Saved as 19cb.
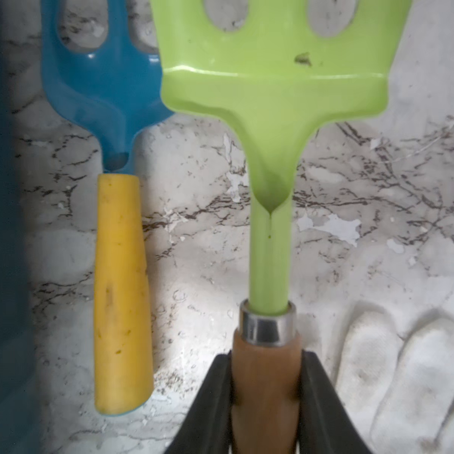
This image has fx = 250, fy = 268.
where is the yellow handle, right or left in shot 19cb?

left

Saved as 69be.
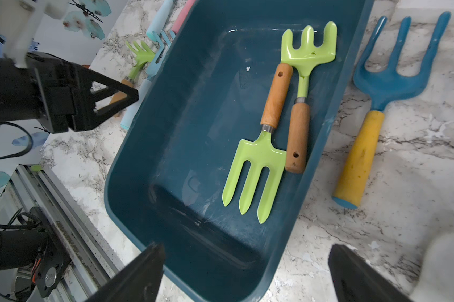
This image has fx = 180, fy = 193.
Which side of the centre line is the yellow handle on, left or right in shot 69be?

right

